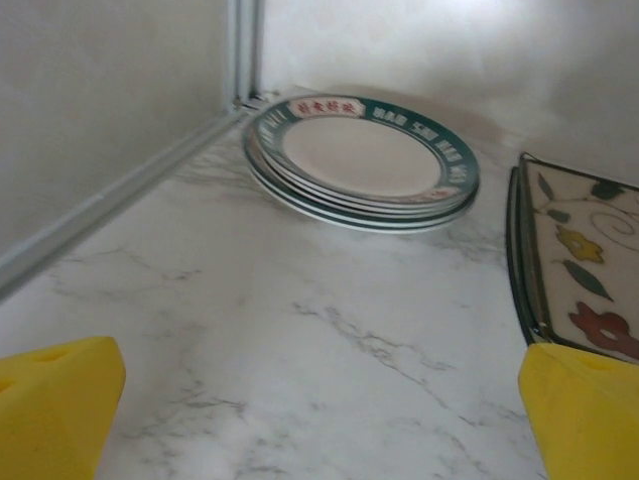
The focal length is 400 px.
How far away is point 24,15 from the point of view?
0.241 meters

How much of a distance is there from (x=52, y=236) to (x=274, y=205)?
0.151 metres

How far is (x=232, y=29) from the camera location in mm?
453

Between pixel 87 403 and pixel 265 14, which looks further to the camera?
pixel 265 14

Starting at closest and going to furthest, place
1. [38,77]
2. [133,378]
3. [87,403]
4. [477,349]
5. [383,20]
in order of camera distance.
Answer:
[87,403] → [133,378] → [477,349] → [38,77] → [383,20]

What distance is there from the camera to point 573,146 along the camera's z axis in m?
0.432

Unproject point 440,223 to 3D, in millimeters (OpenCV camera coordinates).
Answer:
(85, -12, 277)

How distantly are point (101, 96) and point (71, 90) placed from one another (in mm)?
29

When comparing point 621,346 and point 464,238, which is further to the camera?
point 464,238

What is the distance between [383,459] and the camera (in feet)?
0.585

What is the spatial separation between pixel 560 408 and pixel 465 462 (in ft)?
0.409

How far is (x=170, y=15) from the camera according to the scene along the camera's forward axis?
359 millimetres

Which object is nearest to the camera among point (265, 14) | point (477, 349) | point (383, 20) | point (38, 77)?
point (477, 349)

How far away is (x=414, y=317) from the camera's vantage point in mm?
244

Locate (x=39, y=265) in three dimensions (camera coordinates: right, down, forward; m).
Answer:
(-0.168, 0.015, 0.234)

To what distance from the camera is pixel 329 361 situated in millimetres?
212

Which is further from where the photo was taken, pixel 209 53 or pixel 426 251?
pixel 209 53

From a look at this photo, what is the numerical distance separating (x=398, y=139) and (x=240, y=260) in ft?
0.621

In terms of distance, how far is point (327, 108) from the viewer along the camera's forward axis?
0.371 meters

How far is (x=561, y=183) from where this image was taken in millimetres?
317

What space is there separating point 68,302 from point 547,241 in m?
0.290

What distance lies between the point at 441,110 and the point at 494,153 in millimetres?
79

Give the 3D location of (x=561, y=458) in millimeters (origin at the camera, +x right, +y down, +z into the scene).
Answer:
(50, 45, 80)
